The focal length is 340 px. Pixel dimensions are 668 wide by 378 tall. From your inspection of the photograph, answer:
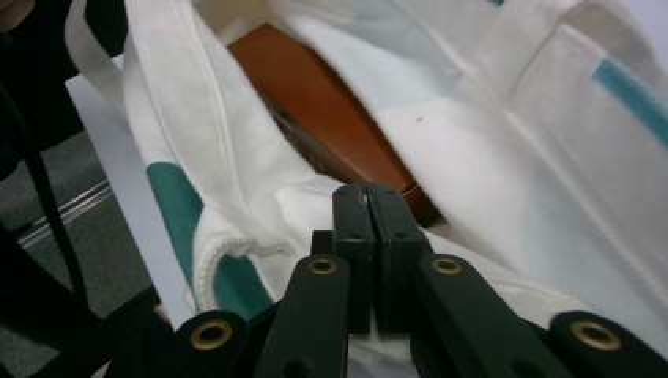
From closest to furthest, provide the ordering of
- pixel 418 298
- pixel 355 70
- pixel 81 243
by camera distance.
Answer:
pixel 418 298 → pixel 355 70 → pixel 81 243

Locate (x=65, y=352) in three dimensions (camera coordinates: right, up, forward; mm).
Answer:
(-317, -193, 402)

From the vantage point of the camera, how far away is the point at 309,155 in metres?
0.21

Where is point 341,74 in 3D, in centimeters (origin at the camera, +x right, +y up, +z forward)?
(0.5, 6.9, 20.8)

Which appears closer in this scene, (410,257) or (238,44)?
(410,257)

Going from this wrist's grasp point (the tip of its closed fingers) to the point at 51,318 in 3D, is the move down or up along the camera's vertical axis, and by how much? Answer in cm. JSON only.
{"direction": "down", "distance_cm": 14.5}

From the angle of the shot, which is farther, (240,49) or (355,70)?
(240,49)

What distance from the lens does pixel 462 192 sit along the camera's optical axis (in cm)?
16.1

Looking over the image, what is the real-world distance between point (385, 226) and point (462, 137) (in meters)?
0.11

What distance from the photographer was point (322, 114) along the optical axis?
0.20 m

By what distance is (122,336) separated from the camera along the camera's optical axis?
1.268 ft

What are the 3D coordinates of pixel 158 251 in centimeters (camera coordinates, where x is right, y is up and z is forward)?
(-11.4, -4.1, 22.2)

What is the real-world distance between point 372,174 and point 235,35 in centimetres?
16.3

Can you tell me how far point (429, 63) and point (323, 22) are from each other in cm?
8.2

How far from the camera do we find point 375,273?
0.08 meters

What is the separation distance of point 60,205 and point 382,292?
1.46 m

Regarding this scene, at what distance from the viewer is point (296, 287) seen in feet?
0.21

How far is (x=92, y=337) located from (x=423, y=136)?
45.0 centimetres

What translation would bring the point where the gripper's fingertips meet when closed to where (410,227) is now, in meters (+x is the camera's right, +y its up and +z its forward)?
(0.010, -0.003, -0.030)

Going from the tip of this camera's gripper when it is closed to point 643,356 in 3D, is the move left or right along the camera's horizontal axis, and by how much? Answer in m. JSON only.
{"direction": "right", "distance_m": 0.037}

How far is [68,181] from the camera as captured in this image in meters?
1.25

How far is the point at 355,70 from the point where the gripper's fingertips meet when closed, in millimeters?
121

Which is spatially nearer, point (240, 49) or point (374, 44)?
point (374, 44)

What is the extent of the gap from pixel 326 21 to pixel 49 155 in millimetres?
1592

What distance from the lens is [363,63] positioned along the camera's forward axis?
205 mm

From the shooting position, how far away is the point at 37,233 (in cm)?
113.3

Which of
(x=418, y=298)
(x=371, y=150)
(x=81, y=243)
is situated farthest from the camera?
(x=81, y=243)
